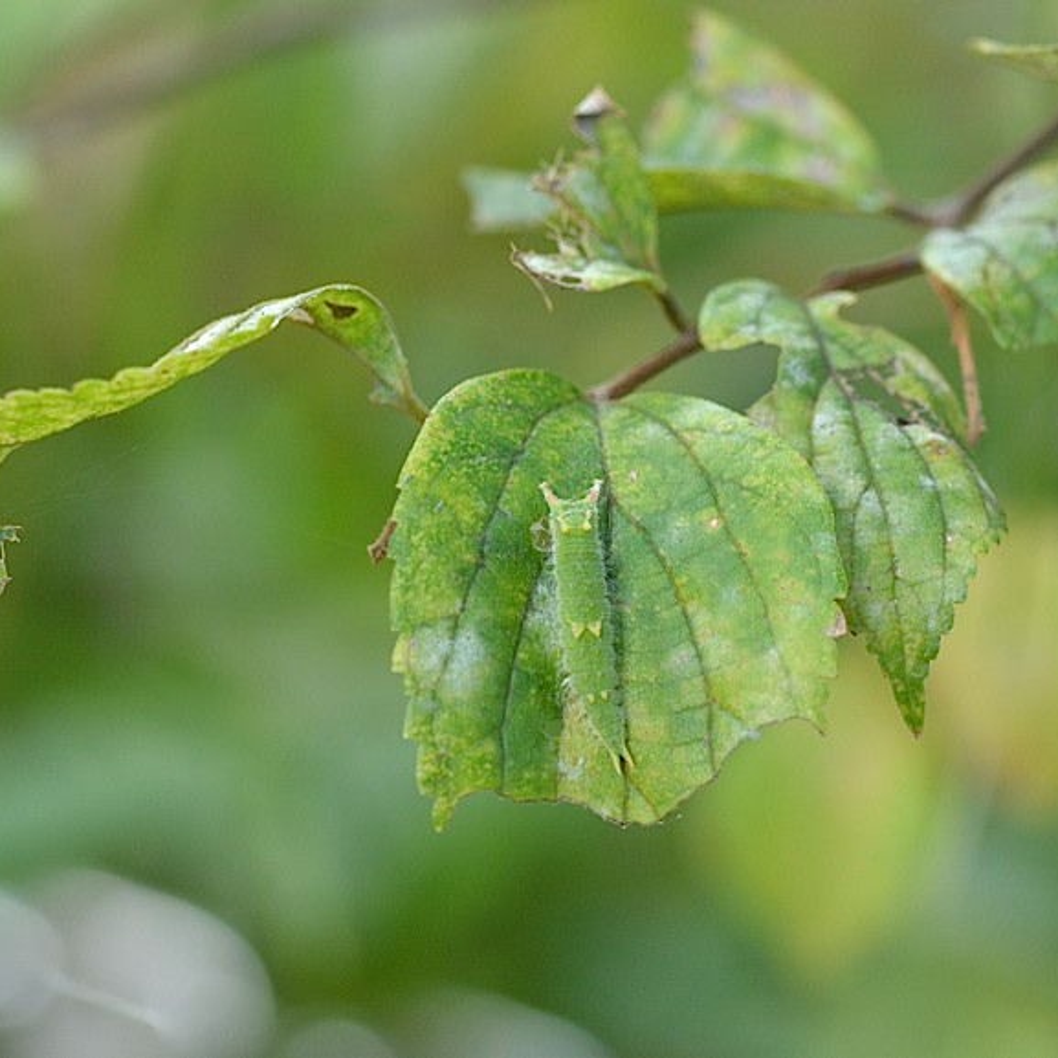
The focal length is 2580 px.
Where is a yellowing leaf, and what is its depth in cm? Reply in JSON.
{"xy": [873, 468], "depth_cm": 23.1}
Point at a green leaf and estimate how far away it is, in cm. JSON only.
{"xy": [668, 591], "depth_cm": 22.4}
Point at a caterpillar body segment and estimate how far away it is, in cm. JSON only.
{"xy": [585, 617], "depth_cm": 22.0}
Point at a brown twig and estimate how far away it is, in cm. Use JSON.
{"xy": [1024, 156], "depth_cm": 28.6}
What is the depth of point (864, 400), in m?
0.24
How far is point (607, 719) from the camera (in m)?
0.22
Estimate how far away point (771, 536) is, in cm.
22.2
